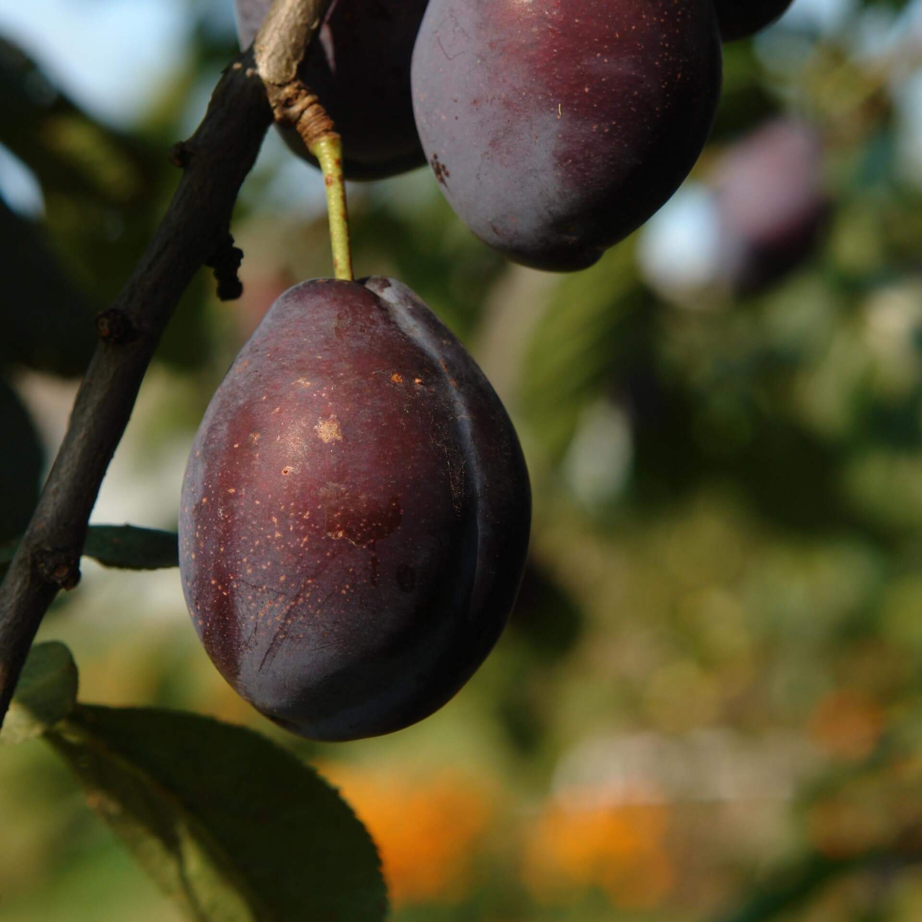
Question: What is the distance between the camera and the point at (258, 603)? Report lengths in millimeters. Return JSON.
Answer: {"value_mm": 178}

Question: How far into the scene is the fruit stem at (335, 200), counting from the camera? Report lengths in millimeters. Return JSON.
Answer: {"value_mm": 186}

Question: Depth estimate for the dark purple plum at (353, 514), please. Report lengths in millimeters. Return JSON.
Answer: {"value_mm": 175}

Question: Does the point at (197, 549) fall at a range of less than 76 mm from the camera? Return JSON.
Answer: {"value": false}

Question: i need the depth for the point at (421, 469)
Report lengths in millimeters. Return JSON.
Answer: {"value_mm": 177}

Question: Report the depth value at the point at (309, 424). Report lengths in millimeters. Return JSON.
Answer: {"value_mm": 177}

